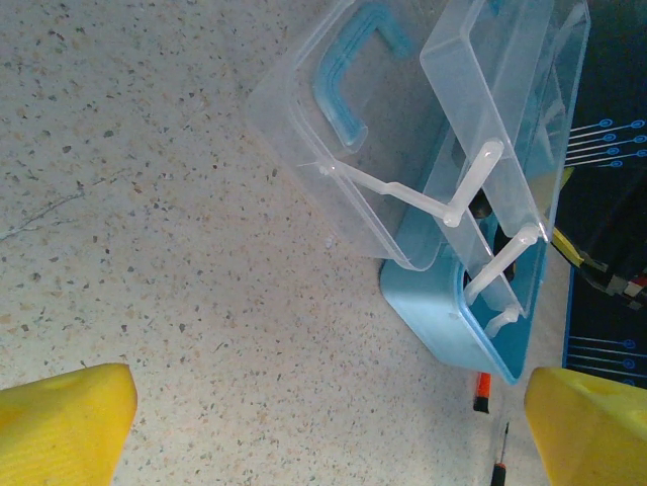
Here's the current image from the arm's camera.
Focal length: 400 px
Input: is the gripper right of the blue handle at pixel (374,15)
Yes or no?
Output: No.
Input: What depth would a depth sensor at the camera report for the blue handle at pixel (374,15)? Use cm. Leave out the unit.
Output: 31.4
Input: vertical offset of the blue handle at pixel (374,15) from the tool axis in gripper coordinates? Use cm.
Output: up by 9.2
